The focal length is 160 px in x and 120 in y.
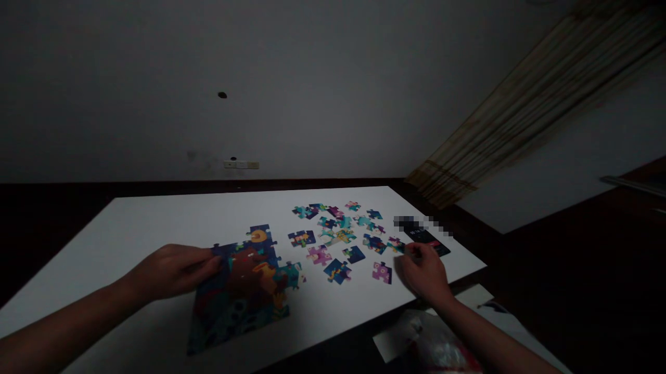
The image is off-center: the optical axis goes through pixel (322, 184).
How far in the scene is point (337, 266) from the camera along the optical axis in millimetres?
353

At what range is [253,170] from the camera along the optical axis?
1372mm

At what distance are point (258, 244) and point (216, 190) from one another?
1150mm

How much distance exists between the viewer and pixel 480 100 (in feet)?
4.811

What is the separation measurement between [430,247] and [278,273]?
0.348 metres

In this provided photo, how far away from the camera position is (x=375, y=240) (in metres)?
0.441

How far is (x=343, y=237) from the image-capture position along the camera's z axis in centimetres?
42.6

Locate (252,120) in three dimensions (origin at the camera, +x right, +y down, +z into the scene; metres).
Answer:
(-0.565, -0.689, 1.304)

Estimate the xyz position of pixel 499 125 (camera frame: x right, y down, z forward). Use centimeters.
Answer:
(152.1, -67.3, 137.9)

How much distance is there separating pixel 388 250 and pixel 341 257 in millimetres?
137

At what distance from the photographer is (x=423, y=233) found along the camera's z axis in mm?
499

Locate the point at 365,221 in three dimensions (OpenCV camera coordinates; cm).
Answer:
(13.4, 15.1, 49.8)

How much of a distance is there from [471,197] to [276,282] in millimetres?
2094

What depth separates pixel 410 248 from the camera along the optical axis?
0.400m

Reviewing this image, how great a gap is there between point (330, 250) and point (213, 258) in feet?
0.779

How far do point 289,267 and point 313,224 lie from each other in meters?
0.151

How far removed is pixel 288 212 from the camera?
472 mm

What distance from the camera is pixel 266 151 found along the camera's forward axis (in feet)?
4.629
